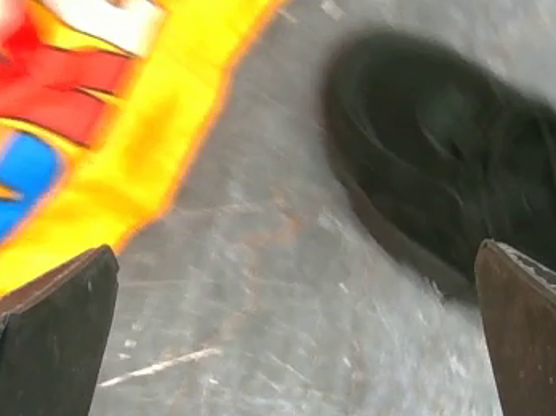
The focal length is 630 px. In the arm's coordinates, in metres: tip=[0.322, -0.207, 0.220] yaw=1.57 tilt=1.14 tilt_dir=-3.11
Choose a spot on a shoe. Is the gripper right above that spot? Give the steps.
Shoe: at (451, 159)
Spot straight below the gripper: (329, 309)
Gap right in the image ≈ 0.059 m
Gap up in the image ≈ 0.061 m
Image right, in the arm's axes = (cos(yaw), sin(yaw)) = (cos(1.57), sin(1.57)) = (0.001, 1.000)
Image up, in the arm's axes = (-sin(yaw), cos(yaw)) = (-1.000, 0.001)
Move = gap right × image right + gap up × image up = 0.059 × (0.001, 1.000) + 0.061 × (-1.000, 0.001) = (-0.061, 0.059) m
New position = tip + move = (0.322, -0.207) + (-0.061, 0.059) = (0.261, -0.148) m
Length of the move = √((-0.061)² + 0.059²) = 0.085 m
Lined up (within 0.02 m)? 0.085 ≥ 0.02, so no
